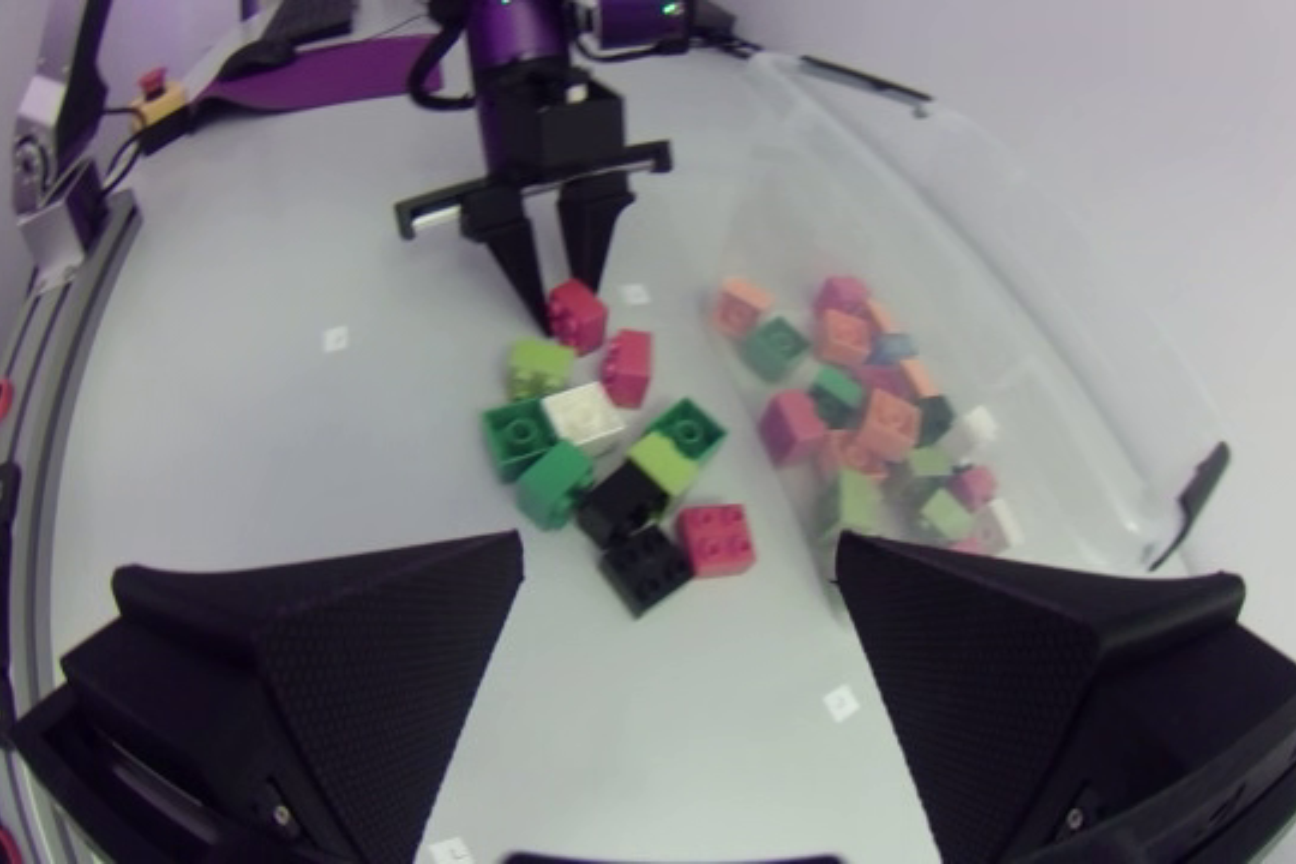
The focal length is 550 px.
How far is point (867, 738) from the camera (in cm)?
22.7
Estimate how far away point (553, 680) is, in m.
0.211
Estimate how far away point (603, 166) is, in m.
0.281
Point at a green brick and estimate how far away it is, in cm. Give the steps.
Pixel: (555, 481)
Endpoints: (528, 516), (587, 456)
Apparent span = sqrt((587 - 528)**2 + (516 - 456)**2) = 84 px
True span ~ 3.9 cm
Depth = focal length * true span / apparent span = 550 * 3.9 / 84 = 25.5 cm
